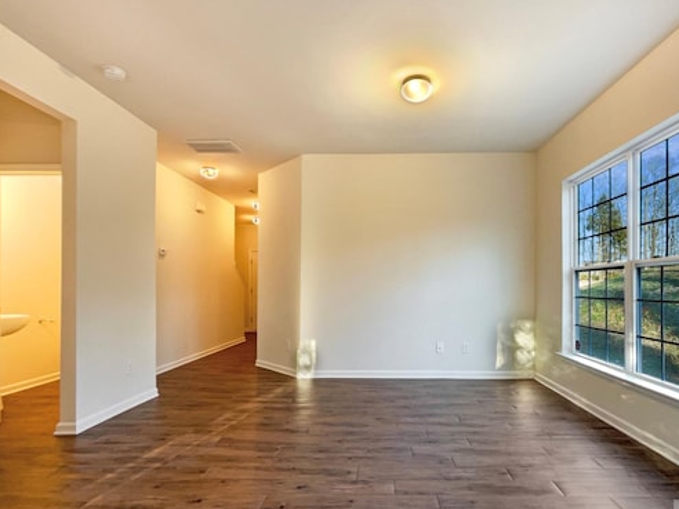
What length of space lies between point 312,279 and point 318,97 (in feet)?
7.45

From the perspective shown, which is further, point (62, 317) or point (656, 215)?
point (62, 317)

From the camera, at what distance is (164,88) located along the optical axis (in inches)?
132

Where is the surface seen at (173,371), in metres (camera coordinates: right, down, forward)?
(-2.11, 1.51, 5.49)

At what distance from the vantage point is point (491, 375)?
4699 millimetres

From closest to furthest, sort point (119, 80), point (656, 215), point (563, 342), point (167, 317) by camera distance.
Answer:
point (656, 215), point (119, 80), point (563, 342), point (167, 317)

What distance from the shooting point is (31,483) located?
2.45m

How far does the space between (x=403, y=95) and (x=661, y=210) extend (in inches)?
80.4

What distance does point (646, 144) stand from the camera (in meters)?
2.81

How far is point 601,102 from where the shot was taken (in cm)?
322

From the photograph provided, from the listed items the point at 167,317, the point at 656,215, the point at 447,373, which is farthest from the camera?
the point at 167,317

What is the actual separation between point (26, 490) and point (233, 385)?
7.70 feet

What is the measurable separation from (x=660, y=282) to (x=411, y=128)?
252 centimetres

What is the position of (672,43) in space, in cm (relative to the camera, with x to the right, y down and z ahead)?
(207, -131, 238)

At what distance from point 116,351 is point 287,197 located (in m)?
2.59

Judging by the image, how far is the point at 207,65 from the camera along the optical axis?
9.72 feet

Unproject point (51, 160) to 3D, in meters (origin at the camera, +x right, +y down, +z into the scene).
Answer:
(-2.32, -0.77, 3.57)

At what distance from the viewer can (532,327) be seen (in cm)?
467

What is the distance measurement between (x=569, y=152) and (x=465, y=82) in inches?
61.3

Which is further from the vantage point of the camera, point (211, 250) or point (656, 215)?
point (211, 250)

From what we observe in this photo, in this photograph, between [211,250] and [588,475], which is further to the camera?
[211,250]

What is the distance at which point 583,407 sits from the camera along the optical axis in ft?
11.4

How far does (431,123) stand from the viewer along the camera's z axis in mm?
3932
